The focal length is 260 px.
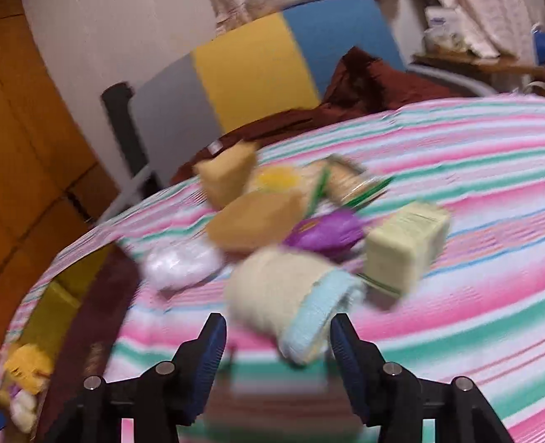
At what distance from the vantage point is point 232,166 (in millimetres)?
296

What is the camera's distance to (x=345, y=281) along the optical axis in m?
0.113

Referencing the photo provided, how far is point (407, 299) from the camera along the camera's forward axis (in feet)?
0.445

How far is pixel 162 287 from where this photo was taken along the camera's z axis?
21.1 centimetres

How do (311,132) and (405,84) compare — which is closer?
(311,132)

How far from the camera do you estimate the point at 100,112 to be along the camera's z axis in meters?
1.139

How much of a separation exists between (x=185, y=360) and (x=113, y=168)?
1.655 m

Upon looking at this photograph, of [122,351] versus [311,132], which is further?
[311,132]

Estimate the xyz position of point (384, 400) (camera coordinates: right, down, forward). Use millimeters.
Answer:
(34, 53, 57)

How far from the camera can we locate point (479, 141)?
0.234m

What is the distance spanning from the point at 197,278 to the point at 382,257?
0.501 feet

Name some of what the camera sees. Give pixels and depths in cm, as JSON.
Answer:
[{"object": "box", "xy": [406, 243], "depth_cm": 11.5}, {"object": "sock", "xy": [283, 289], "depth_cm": 12.5}, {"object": "tin", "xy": [71, 297], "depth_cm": 35.3}, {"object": "wrappers", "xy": [325, 233], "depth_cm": 16.1}]

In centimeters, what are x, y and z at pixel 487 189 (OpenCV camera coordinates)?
(19.9, -3.7, 17.4)

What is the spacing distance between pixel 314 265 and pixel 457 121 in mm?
351

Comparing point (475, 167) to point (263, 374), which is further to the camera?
point (475, 167)

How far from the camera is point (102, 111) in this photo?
1136 mm

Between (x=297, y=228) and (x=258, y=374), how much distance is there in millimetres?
102

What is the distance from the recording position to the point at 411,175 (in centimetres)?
23.3
